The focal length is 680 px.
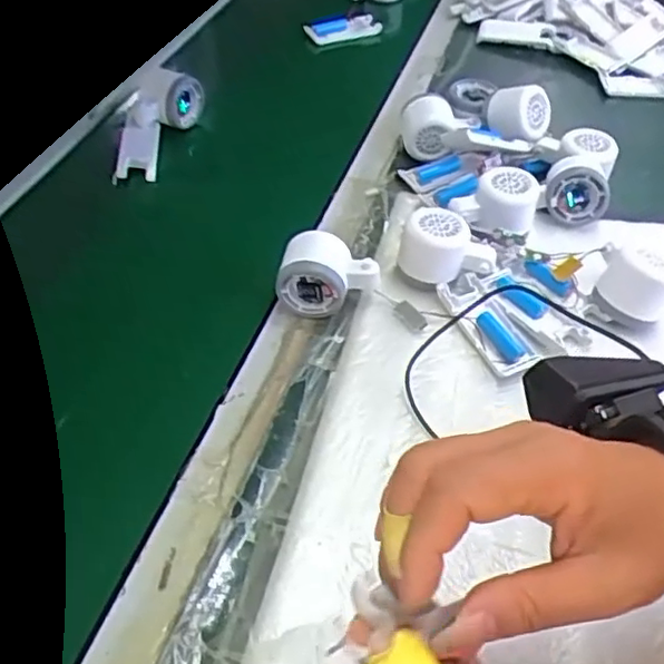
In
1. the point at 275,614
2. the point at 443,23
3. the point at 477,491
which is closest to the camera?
the point at 477,491

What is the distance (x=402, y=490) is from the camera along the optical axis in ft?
0.816

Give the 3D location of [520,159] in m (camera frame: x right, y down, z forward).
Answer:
(0.203, -0.185, 0.737)

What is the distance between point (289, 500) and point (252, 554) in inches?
1.78

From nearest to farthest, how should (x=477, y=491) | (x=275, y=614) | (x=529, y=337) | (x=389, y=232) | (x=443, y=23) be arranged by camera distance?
(x=477, y=491), (x=275, y=614), (x=529, y=337), (x=389, y=232), (x=443, y=23)

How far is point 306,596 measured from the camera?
1.403 feet

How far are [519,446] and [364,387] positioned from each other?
11.80 inches

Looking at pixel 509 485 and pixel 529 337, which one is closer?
pixel 509 485

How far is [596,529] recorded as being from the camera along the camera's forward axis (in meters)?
0.233

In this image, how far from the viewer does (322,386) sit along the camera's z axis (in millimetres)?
542

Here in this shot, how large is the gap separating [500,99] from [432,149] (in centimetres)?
8.8

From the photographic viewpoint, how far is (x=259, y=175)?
52.40 inches

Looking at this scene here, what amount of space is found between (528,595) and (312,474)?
10.26 inches

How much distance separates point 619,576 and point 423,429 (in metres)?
0.291

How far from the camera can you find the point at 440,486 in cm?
23.6

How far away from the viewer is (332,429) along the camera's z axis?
514mm

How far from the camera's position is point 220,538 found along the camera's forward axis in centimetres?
46.2

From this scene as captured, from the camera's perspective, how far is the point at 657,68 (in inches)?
35.42

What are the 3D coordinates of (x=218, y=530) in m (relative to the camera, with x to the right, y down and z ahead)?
(-0.077, 0.135, 0.465)

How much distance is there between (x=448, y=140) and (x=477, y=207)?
0.400ft

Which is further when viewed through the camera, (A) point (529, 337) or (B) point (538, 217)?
(B) point (538, 217)

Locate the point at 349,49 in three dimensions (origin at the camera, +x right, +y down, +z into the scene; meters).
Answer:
(0.026, -0.425, 1.029)
